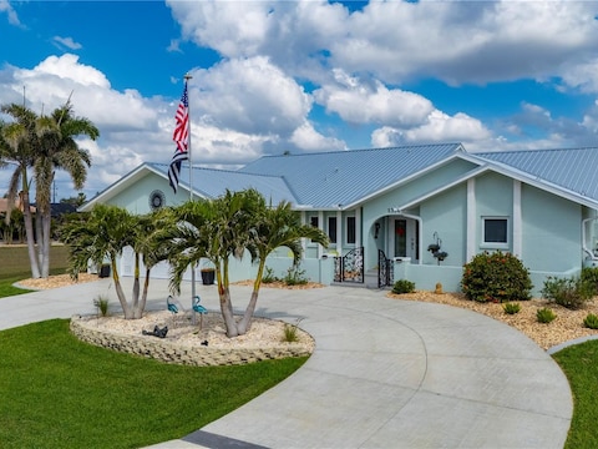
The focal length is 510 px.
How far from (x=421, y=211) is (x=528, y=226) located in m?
3.60

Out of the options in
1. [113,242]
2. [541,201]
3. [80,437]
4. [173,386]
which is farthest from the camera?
[541,201]

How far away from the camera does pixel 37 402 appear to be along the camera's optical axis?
9.18 meters

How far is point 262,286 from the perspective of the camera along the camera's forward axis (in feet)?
61.9

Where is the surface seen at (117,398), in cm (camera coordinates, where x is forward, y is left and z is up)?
(911, 319, -307)

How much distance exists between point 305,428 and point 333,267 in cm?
1228

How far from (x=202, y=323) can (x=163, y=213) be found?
284cm

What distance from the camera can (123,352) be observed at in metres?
11.7

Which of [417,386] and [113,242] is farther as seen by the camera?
[113,242]

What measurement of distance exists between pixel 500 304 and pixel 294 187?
13.8 metres

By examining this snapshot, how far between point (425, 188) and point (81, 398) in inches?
577

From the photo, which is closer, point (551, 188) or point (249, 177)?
point (551, 188)

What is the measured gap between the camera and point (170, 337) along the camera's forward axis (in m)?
11.5

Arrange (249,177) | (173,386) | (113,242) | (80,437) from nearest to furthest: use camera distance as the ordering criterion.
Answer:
1. (80,437)
2. (173,386)
3. (113,242)
4. (249,177)

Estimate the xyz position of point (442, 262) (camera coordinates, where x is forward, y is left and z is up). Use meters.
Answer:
(17.33, -5.01, -1.32)

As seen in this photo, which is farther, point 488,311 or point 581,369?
point 488,311

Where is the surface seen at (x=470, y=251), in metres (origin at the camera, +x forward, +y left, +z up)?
(16.61, -5.73, -0.90)

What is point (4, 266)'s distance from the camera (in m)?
30.8

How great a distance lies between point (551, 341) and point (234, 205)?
719cm

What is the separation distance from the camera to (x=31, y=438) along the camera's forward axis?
7675mm

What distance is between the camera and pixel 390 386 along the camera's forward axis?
27.1 feet

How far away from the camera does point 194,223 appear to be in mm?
11013

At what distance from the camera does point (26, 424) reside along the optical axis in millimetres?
8244
